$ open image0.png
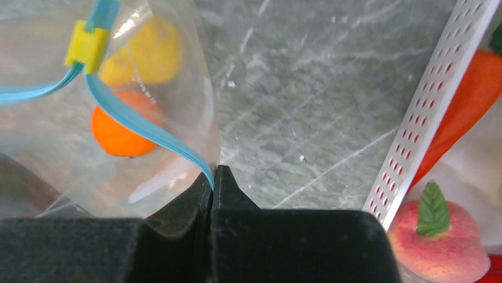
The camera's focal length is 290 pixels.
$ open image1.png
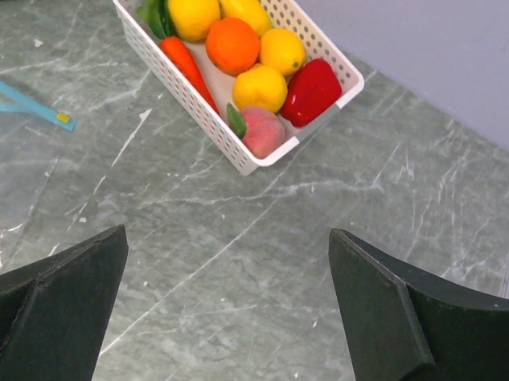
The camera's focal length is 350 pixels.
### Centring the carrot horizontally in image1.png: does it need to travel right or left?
Right.

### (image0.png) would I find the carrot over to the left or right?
Right.

